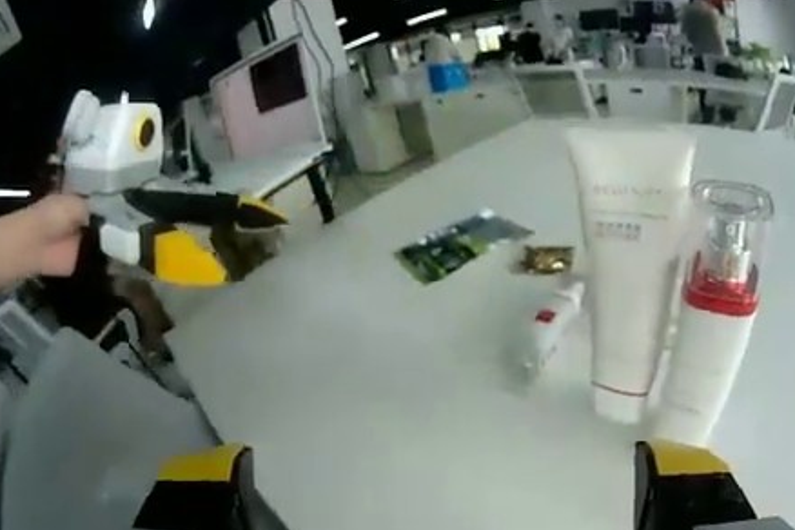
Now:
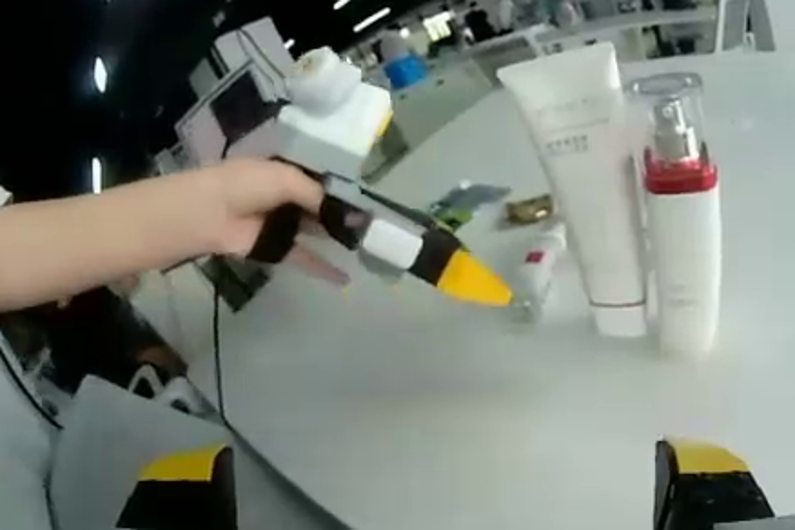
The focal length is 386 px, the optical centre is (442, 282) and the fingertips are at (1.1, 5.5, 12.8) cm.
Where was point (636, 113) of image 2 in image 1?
[697, 219]
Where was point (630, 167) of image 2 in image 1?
[674, 268]
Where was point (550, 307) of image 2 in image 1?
[550, 370]
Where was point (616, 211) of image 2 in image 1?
[646, 306]
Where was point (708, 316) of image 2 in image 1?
[706, 426]
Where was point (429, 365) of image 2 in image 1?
[415, 397]
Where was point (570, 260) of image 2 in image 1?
[585, 333]
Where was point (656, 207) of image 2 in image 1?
[688, 317]
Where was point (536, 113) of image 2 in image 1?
[594, 187]
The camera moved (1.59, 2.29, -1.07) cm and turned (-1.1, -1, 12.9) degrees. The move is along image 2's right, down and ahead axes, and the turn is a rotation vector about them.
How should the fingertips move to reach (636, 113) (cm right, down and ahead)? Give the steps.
Match in image 1: (697, 219)
Lens distortion: too large to triangulate
Depth by eye ≈ 15.0 cm
Right of the camera ≈ 9.0 cm
Down from the camera ≈ -7.8 cm
From the fingertips = (right, down, depth) - fingertips = (9.0, -7.8, 15.0) - (1.1, 5.5, 12.8) = (7.9, -13.3, 2.2) cm
Between the fingers? no
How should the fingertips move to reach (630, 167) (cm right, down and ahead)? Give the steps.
Match in image 1: (674, 268)
Lens distortion: too large to triangulate
Depth by eye ≈ 17.3 cm
Right of the camera ≈ 9.5 cm
Down from the camera ≈ -5.8 cm
From the fingertips = (right, down, depth) - fingertips = (9.5, -5.8, 17.3) - (1.1, 5.5, 12.8) = (8.4, -11.3, 4.5) cm
Between the fingers? no
